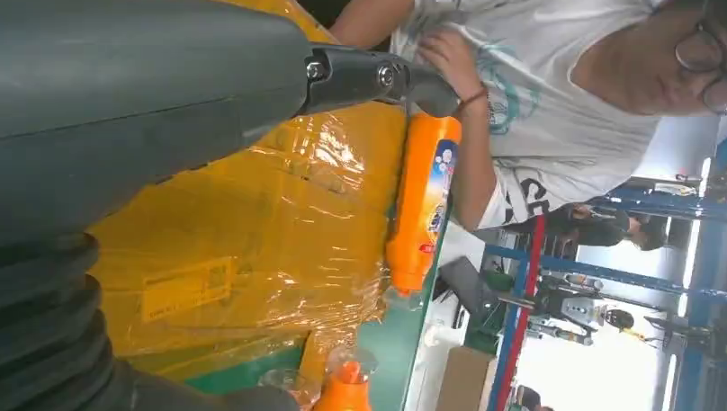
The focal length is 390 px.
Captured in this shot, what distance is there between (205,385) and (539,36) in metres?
0.589

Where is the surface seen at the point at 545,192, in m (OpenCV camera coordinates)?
(0.310, -0.023, 0.647)

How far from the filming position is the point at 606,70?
517 mm

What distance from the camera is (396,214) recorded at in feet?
1.860

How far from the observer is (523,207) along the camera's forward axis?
663 mm

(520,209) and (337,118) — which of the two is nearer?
(337,118)

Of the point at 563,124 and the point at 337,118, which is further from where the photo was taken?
the point at 563,124

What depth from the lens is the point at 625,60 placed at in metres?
0.492

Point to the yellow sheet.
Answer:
(254,229)

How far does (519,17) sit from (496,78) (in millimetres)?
93

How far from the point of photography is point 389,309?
657 millimetres

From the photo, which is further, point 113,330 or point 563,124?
point 563,124

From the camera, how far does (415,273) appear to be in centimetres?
55.0

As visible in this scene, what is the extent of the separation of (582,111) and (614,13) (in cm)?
13.7

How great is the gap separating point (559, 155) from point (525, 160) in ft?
0.176

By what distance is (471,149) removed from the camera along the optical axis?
24.12 inches

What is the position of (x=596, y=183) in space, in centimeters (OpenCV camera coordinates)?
(38.5, -3.6, 62.6)

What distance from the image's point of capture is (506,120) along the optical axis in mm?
636
